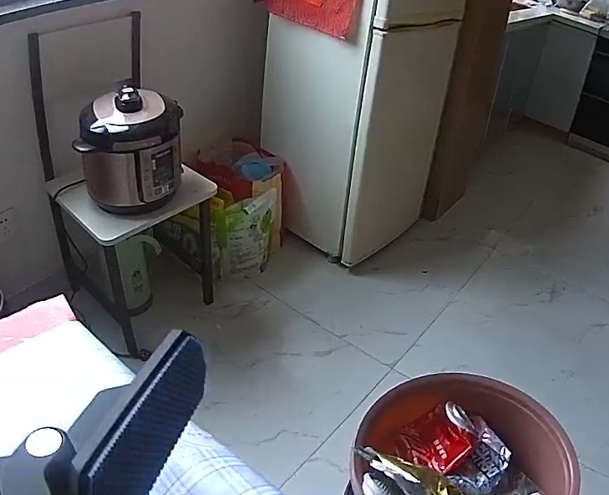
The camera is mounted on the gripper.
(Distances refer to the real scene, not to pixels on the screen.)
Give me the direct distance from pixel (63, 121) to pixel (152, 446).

Pixel (63, 121) and pixel (152, 446) are 1.49m apart.

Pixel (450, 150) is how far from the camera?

Judging by eye, pixel (450, 150) is 1.95m from the camera.

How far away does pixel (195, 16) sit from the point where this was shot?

Pixel (195, 16) sits 1.53m from the camera.

